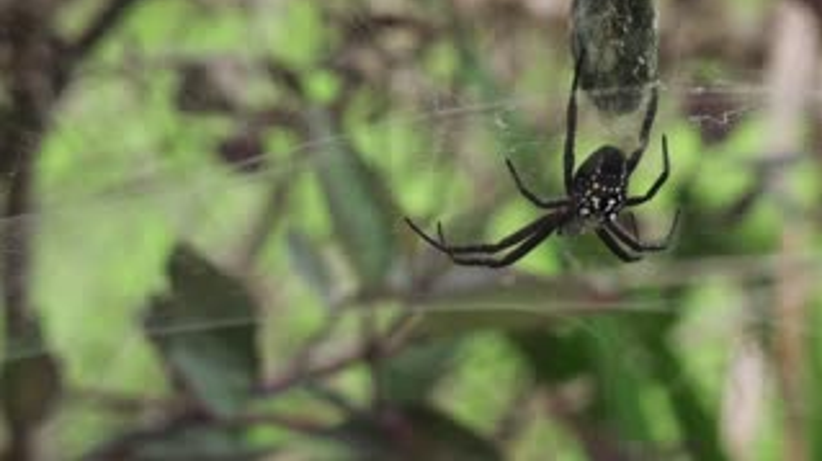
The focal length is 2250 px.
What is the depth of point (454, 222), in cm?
32.7
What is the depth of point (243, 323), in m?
0.351
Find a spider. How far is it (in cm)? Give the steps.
Location: (578, 202)
Opposite edges: (454, 261), (668, 153)
Span in the image = √((668 − 454)² + (261 − 153)²) = 240 px
True span ≈ 3.2 cm
Distance from the camera = focal length × true span / span in the image = 2250 × 3.2 / 240 = 30.0 cm
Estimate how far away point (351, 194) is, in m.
0.345
